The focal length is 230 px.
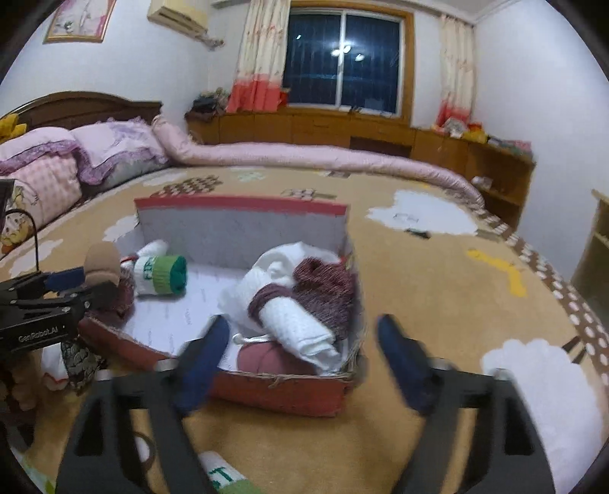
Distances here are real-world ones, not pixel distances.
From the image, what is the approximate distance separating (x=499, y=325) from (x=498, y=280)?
11.2 cm

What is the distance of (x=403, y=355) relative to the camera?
0.263 feet

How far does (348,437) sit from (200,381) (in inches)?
4.02

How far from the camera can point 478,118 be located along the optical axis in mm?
1643

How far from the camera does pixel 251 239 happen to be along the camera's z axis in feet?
0.831

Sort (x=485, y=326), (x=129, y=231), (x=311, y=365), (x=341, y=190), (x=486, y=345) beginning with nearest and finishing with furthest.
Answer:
(x=311, y=365), (x=486, y=345), (x=485, y=326), (x=129, y=231), (x=341, y=190)

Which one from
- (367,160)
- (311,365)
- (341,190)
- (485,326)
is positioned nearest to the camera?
(311,365)

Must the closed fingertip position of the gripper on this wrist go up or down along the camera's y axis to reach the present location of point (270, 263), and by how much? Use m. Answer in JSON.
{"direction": "up", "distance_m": 0.029}

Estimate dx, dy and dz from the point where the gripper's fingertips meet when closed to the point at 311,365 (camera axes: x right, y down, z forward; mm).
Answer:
(2, 24, -11)

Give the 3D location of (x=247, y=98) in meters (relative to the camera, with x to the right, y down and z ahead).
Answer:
(-0.586, -1.608, 1.957)

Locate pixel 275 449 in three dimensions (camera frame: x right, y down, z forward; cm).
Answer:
(-1.8, 11.8, 10.5)

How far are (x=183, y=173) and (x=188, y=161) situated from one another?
0.175 metres

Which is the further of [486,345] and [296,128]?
[296,128]

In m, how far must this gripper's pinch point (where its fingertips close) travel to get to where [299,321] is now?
0.007

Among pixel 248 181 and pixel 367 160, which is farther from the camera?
pixel 367 160

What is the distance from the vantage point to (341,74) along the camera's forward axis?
204.8cm

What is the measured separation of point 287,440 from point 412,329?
0.485 ft

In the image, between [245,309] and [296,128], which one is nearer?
[245,309]

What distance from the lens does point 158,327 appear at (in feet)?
0.597

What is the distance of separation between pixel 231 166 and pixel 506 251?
3.224 ft

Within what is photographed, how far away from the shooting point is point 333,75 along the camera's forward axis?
6.787 ft

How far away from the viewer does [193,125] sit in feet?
6.586

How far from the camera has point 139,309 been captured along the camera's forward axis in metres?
0.198

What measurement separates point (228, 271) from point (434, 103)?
108.56 inches

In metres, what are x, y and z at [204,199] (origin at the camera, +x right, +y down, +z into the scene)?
(-0.112, -0.063, 0.242)

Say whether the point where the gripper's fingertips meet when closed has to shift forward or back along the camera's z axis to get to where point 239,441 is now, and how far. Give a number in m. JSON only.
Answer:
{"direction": "back", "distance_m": 0.022}

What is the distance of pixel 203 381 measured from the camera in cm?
7.7
